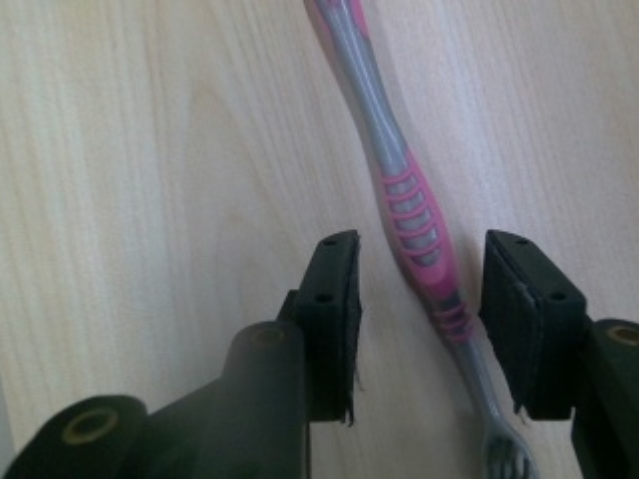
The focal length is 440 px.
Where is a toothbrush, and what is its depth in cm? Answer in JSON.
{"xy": [412, 220], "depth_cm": 11.4}
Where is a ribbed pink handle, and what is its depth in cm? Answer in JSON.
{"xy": [428, 262], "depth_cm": 11.2}
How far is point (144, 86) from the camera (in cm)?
12.2
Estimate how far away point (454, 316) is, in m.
0.12
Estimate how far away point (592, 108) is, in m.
0.12
